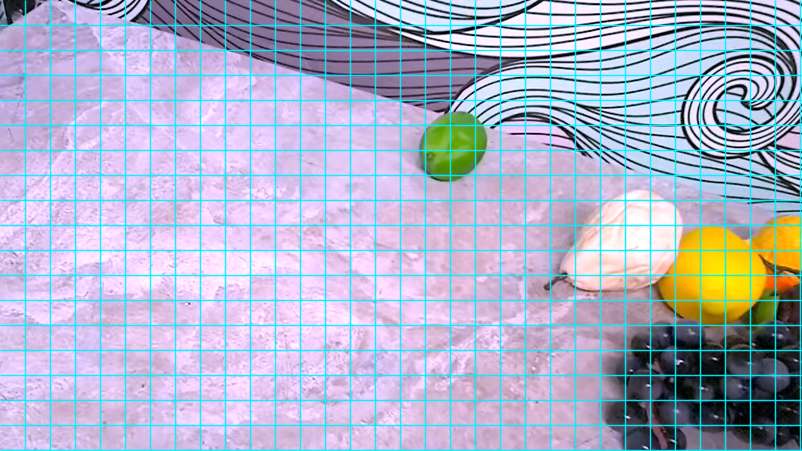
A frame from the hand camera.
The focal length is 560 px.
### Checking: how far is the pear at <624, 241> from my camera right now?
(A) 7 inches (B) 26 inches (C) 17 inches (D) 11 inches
C

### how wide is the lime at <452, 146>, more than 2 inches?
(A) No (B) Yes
B

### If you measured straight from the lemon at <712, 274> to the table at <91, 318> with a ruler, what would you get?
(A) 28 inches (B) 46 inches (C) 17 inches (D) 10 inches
C

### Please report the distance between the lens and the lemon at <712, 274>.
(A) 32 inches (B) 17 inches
B

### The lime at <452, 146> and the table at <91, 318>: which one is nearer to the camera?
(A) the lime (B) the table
B

